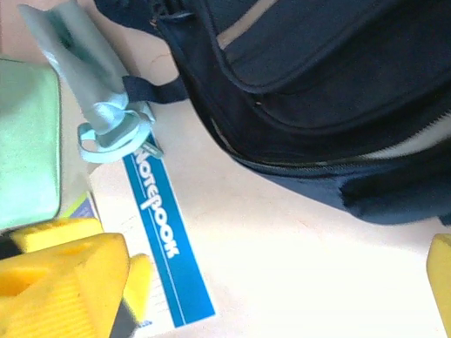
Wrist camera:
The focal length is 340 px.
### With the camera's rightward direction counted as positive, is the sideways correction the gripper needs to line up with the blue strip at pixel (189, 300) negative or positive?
Negative

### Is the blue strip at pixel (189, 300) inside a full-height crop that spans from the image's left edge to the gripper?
Yes

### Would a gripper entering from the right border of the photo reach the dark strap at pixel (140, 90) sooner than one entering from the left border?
No

